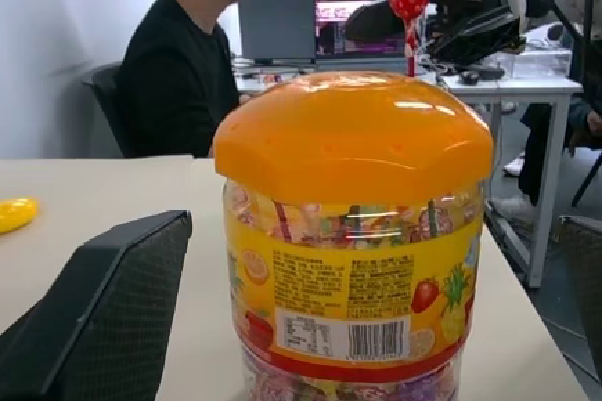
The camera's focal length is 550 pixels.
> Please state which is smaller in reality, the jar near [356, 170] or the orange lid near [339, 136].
orange lid
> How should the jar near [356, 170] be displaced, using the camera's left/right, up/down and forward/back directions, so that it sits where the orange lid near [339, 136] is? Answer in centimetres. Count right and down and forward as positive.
(-0.7, -1.4, 0.2)
